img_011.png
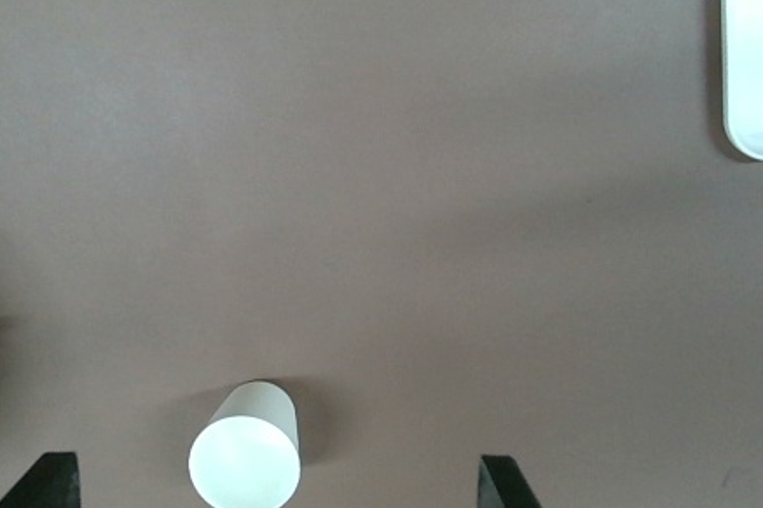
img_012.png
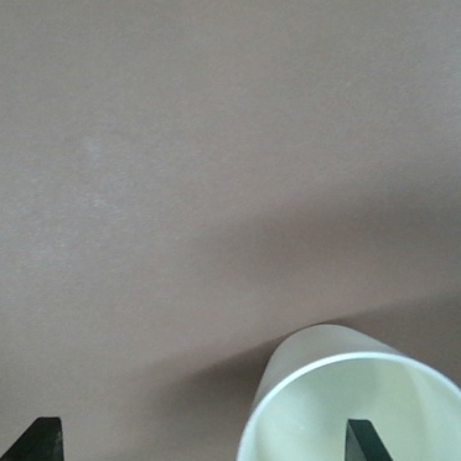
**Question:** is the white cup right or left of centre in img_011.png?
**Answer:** left

